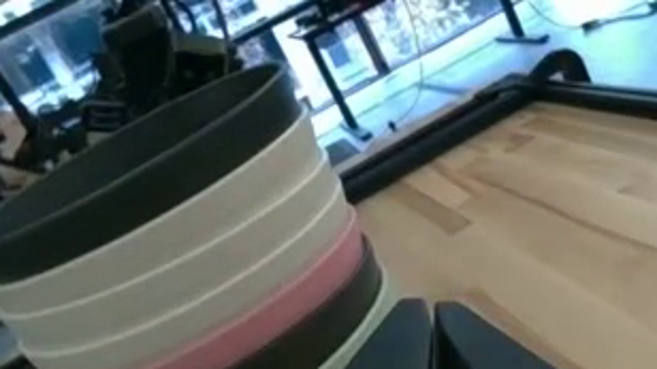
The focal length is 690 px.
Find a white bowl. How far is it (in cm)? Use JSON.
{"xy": [286, 161], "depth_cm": 24.6}
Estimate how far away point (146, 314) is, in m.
0.227
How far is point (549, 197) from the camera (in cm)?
56.7
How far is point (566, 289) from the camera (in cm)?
44.0
